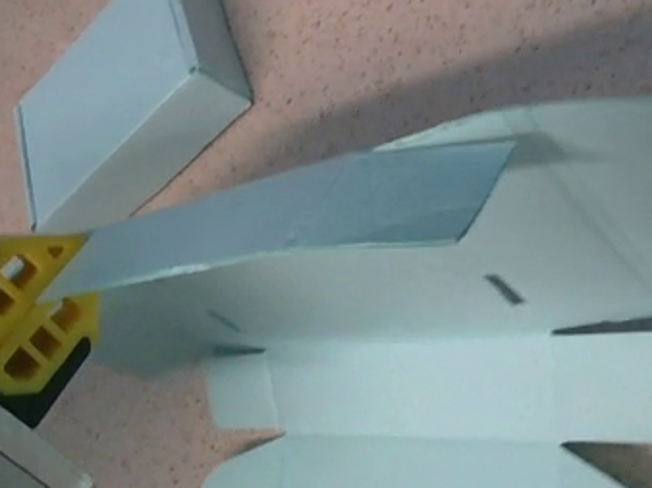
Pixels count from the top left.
the paper box @ 147,87 length (cm):
16.3
sensor-to-paper box @ 147,87 distance (cm):
40.3
